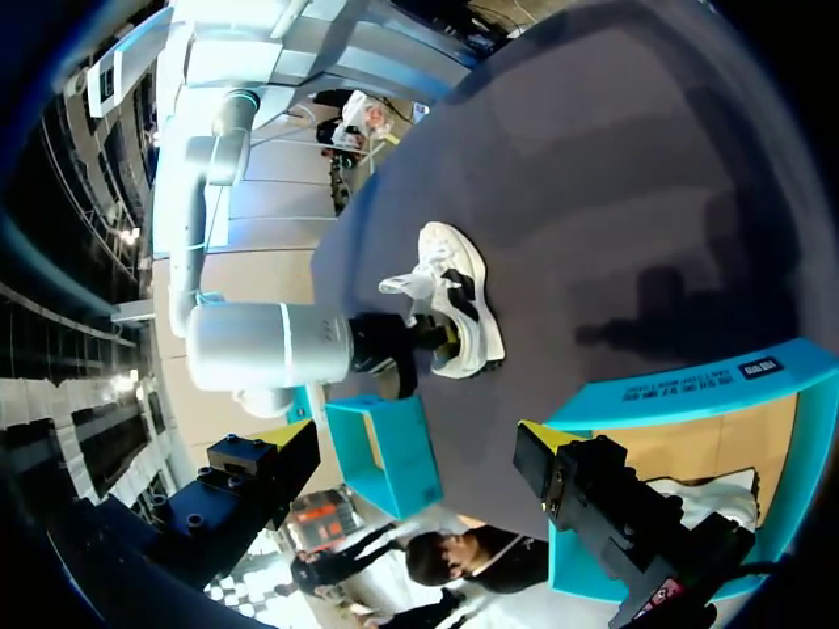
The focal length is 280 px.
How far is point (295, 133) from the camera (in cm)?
236.1
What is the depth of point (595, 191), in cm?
29.6
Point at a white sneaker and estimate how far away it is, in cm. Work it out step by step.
Location: (447, 282)
Endpoints: (418, 255), (488, 361)
Size in the image = sqrt((488 - 418)^2 + (361 - 255)^2) = 127 px
True size: about 21.2 cm
Depth = focal length * true size / size in the image = 280 * 21.2 / 127 = 46.7 cm
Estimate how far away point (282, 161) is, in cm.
228.2
